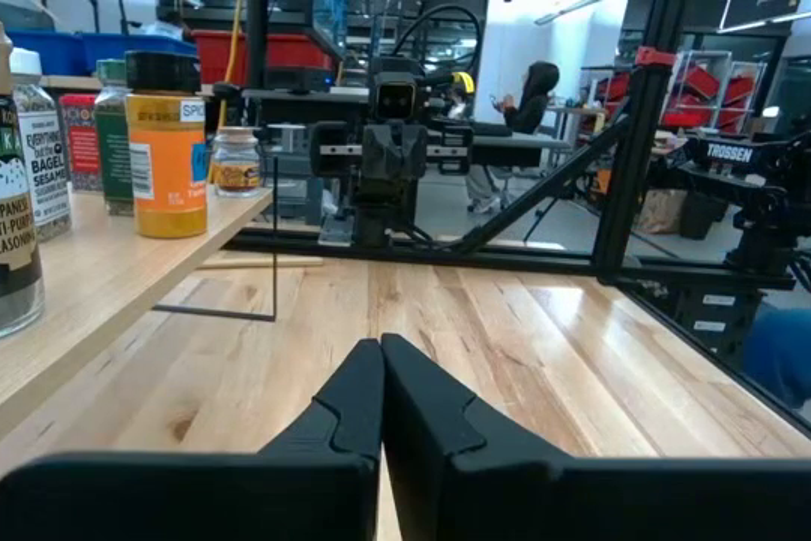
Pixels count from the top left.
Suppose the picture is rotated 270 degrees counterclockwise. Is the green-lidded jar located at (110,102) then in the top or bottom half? Top.
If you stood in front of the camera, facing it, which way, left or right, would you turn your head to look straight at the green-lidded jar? Right.
